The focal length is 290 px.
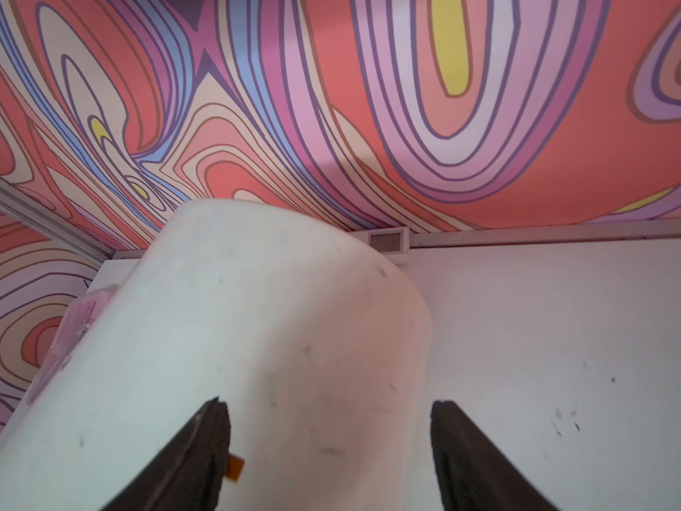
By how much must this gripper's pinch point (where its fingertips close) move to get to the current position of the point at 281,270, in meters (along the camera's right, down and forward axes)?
(-0.029, -0.043, 0.053)

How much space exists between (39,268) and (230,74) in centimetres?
58.9

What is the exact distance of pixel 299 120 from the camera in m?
0.33

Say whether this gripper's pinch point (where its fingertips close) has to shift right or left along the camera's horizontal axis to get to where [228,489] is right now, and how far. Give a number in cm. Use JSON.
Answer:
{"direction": "left", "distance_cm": 4.1}

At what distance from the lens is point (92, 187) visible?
0.49 meters

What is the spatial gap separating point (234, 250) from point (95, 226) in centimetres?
64.1

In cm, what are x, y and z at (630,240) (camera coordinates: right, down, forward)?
(33.6, -1.6, 34.0)

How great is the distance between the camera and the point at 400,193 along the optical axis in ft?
1.27

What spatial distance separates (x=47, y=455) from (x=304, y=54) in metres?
0.32

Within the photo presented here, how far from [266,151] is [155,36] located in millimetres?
150

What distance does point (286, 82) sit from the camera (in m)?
0.30

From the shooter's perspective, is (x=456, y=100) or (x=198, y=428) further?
(x=456, y=100)

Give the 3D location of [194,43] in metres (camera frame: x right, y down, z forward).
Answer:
(-0.148, -0.200, 0.285)

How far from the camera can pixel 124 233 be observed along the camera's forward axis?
59.5 cm

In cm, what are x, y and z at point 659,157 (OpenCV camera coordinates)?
(32.3, -9.2, 29.7)

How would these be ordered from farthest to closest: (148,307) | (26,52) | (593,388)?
1. (26,52)
2. (593,388)
3. (148,307)

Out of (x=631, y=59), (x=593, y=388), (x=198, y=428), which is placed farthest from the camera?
(x=593, y=388)

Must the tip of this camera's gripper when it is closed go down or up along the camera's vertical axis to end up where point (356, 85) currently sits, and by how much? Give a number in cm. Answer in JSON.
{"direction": "up", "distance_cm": 21.2}

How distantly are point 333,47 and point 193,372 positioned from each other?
278 mm

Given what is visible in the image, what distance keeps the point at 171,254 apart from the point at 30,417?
0.10 meters

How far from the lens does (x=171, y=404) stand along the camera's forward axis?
11.9 cm

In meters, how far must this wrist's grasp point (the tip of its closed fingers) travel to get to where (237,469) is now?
0.05

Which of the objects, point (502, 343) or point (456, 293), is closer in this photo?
point (502, 343)

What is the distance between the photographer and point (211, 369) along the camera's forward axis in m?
0.13

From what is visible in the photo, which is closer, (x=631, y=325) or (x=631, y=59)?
(x=631, y=59)

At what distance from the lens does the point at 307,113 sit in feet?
1.06

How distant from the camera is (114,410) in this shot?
122 millimetres
